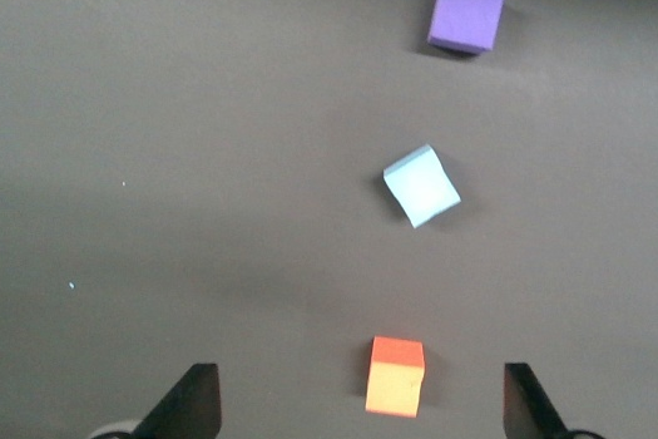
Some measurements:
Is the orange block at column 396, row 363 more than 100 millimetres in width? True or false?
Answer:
False
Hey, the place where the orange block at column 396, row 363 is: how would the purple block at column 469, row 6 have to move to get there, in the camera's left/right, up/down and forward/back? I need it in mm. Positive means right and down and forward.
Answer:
[-68, 373, 89]
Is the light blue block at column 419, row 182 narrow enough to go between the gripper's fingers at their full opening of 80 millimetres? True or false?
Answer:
True
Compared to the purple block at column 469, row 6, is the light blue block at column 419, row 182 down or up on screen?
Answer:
down
